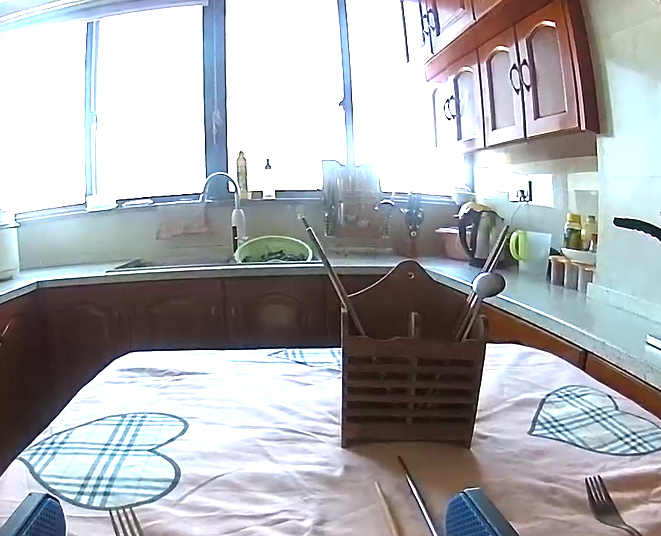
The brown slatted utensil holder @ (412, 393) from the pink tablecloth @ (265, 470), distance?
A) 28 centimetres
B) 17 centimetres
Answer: B) 17 centimetres
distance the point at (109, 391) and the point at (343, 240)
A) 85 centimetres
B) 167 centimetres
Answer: B) 167 centimetres
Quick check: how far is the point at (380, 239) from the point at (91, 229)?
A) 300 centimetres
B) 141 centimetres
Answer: B) 141 centimetres
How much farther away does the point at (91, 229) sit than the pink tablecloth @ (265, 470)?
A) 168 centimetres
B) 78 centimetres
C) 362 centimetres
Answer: A) 168 centimetres
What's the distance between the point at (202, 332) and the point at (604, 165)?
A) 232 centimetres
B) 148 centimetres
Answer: B) 148 centimetres
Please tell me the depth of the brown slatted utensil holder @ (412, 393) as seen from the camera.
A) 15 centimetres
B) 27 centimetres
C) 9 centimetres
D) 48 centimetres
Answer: D) 48 centimetres
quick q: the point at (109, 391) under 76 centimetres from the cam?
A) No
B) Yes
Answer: B) Yes
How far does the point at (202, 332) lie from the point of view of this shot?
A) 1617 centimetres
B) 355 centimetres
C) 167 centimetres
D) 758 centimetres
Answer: C) 167 centimetres
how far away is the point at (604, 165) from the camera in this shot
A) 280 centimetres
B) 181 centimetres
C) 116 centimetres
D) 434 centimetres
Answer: C) 116 centimetres
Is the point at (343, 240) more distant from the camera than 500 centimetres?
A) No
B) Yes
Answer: A) No
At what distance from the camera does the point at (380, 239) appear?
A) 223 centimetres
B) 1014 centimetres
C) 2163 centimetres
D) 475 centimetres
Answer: A) 223 centimetres
